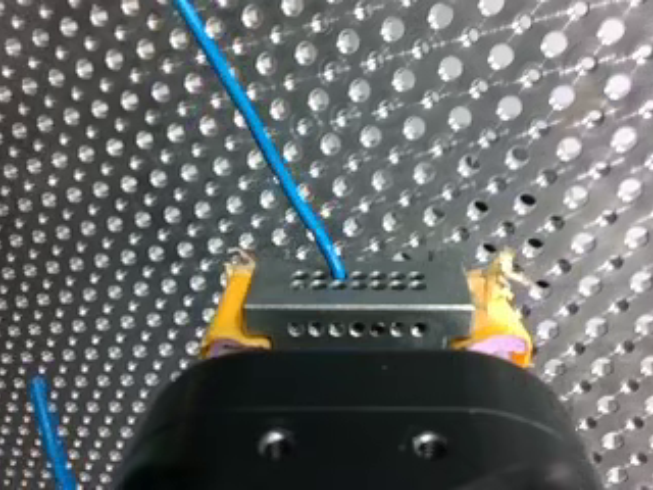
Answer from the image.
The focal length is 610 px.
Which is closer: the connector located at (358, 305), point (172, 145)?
The connector located at (358, 305)
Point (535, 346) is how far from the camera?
27.6 cm
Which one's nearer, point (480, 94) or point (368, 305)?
Point (368, 305)
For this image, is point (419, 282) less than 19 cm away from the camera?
Yes
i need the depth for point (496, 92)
24.1 cm
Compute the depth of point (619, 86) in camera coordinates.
22.3 cm
